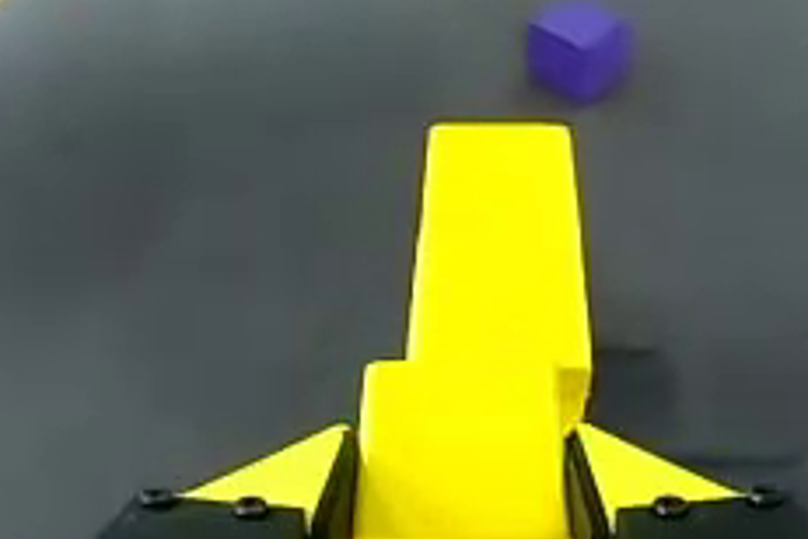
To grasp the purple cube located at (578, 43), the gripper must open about 4.3 cm.
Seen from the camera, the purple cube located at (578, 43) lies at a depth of 28.9 cm.
